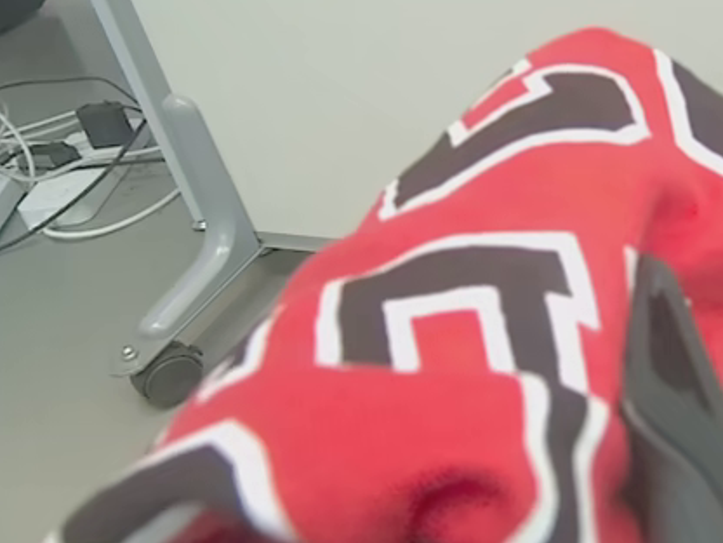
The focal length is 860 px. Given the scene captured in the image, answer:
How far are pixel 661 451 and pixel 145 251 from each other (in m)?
1.15

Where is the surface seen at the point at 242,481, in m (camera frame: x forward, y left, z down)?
(0.067, 0.008, 0.015)

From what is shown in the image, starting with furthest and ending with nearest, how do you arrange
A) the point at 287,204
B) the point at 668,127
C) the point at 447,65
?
the point at 287,204 → the point at 447,65 → the point at 668,127

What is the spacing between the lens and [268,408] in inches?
2.81

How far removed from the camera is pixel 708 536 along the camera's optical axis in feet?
0.20

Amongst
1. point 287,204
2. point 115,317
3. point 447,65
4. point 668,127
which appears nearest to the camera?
point 668,127

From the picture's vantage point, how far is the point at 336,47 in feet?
2.51

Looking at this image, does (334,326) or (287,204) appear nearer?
(334,326)

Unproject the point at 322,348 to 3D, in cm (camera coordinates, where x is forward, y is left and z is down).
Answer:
(7.8, 0.3, 0.7)

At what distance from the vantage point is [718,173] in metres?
0.09

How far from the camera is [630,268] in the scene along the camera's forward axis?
8.0 centimetres

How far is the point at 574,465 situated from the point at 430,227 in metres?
0.03

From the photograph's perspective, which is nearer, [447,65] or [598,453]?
[598,453]

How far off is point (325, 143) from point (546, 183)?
2.539 feet

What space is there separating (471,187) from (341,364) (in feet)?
0.09

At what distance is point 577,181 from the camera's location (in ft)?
0.28

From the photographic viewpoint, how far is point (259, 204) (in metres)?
0.96

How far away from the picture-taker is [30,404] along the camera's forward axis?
39.20 inches

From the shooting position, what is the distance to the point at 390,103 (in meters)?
0.78

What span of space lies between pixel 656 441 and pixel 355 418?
0.96 inches

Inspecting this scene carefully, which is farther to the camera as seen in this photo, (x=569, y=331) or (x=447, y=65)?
(x=447, y=65)

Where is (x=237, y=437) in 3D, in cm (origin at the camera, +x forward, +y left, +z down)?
(7.0, 0.9, 1.2)

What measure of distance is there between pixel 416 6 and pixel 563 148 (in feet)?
2.09
